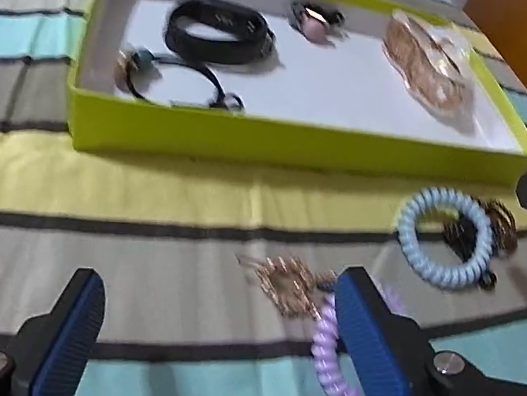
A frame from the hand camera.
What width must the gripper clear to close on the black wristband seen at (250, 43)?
Probably around 0.063 meters.
